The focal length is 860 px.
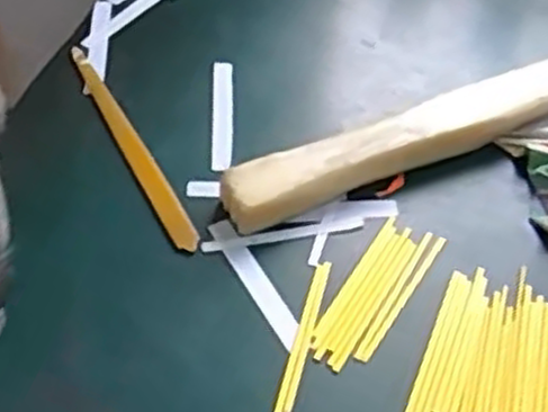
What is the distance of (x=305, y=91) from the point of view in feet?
2.217

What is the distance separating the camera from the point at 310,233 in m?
0.577

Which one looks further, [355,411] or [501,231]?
[501,231]

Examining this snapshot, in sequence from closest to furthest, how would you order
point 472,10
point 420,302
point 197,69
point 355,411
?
point 355,411 → point 420,302 → point 197,69 → point 472,10

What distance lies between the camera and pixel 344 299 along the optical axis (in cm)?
54.6

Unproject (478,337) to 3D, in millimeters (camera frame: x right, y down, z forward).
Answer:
(125, 80, 534)

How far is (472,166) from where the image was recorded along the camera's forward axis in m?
0.631

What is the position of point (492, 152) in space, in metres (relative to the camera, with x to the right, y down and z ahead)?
(0.159, -0.039, 0.635)

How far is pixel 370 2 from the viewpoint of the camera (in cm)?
73.3

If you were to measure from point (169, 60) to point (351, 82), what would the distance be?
0.144m

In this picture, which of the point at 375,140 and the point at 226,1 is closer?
the point at 375,140

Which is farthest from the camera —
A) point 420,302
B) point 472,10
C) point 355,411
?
point 472,10

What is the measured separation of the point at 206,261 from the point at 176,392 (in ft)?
0.302

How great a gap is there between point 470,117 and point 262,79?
0.166 meters

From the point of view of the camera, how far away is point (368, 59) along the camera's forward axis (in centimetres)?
69.2

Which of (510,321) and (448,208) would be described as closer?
(510,321)

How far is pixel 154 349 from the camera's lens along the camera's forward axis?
20.52 inches

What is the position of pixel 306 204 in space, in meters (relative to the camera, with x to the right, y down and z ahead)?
(0.022, -0.001, 0.577)

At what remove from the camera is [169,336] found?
1.725ft

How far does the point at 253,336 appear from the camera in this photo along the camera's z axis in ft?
1.725

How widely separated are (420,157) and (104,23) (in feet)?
0.934

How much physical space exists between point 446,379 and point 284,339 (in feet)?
0.323

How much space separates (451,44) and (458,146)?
14.0cm
